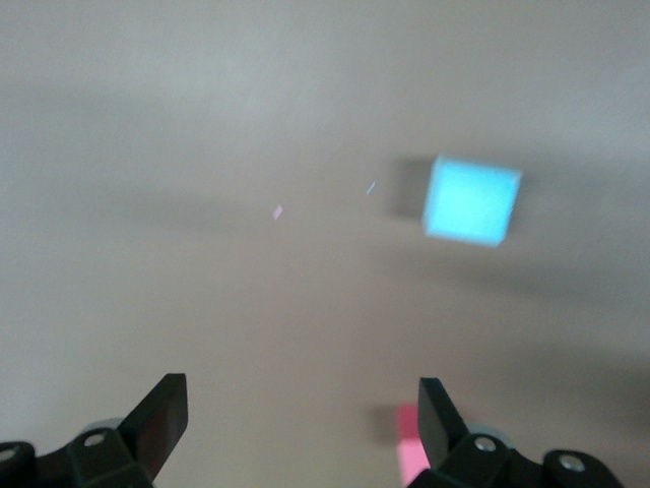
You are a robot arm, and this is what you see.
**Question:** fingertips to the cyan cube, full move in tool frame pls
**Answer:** 128 millimeters right; 90 millimeters up; 171 millimeters forward

